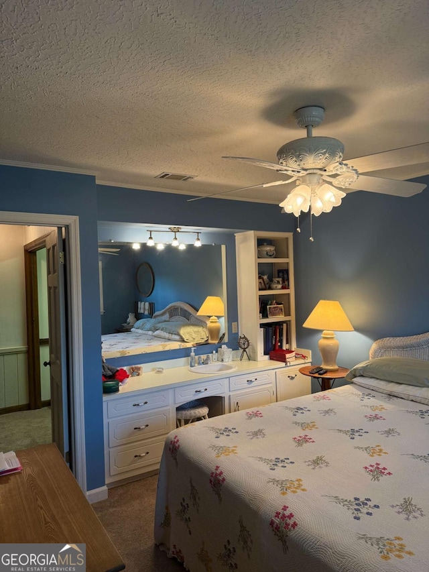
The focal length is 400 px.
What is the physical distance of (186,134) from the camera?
2283mm

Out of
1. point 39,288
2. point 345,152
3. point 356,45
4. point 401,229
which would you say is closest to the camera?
point 356,45

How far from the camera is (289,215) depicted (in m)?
4.45

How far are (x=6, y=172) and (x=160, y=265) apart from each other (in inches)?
62.4

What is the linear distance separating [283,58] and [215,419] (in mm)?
2007

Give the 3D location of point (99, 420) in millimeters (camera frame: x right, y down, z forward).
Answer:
(-860, 1008, 2977)

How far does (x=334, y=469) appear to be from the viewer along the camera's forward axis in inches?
72.7

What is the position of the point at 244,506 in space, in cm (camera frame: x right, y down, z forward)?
(13, 95, 172)

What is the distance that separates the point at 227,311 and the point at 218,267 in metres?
0.47

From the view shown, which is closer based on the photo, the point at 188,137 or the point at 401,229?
the point at 188,137

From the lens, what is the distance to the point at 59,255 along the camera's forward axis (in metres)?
2.92

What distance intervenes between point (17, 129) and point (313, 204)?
1622 millimetres

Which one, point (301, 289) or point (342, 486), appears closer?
point (342, 486)

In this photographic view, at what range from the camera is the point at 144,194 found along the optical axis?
11.3ft

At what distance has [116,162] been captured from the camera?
2.74 meters

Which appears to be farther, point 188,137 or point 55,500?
point 188,137

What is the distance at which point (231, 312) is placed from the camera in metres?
4.25

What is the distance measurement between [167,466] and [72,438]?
3.13 feet

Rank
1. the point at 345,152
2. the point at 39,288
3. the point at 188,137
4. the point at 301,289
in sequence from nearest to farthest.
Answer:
the point at 188,137, the point at 345,152, the point at 301,289, the point at 39,288

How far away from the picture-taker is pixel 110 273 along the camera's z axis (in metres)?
3.55

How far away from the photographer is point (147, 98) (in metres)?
1.82

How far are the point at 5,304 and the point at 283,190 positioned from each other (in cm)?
360

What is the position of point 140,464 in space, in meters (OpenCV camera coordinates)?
(-0.60, 1.43, 3.20)
